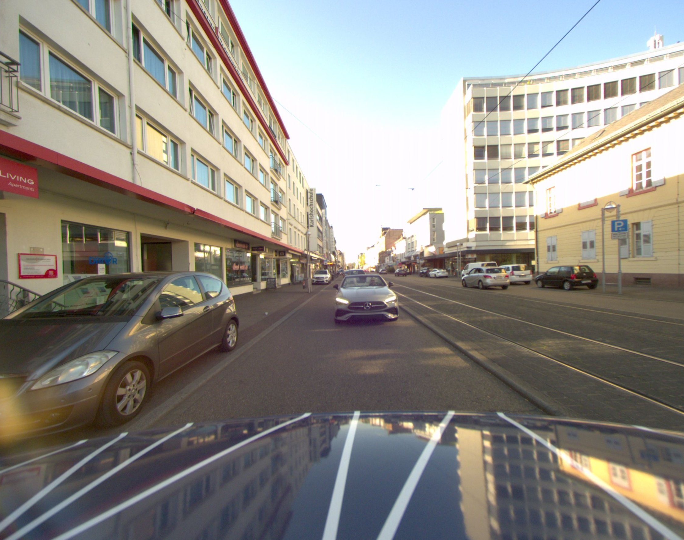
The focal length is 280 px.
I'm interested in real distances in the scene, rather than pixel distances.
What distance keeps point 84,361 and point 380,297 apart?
6.14 metres

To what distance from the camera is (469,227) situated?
3816cm

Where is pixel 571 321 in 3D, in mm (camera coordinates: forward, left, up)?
(7213, -6254, -1406)

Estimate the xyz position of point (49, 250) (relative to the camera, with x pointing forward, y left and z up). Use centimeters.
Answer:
(641, 628, 42)

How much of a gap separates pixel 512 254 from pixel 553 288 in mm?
20996

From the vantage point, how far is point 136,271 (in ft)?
29.0

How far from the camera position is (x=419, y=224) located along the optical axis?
6509 cm

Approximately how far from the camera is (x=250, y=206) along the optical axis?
19.6m

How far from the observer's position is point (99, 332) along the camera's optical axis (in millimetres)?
3193

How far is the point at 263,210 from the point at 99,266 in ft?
51.1

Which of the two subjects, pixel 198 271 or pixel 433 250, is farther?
pixel 433 250

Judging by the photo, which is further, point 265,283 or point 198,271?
point 265,283

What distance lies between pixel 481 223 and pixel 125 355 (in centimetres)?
4571

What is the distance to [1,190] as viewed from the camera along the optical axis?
443cm

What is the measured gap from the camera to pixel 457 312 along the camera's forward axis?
932 centimetres

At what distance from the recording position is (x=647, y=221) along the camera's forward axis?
14508 millimetres

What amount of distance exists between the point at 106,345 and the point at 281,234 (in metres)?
24.5

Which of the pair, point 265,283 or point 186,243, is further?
point 265,283

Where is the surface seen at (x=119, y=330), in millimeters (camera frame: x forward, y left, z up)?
(3269, 2476, -681)

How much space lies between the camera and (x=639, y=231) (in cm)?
1541

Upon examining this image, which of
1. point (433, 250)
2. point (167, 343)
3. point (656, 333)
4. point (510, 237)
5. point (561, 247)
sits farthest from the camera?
point (433, 250)

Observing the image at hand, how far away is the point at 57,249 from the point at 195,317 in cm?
465

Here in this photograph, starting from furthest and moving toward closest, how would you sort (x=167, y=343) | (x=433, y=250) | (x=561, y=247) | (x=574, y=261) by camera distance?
(x=433, y=250) → (x=561, y=247) → (x=574, y=261) → (x=167, y=343)
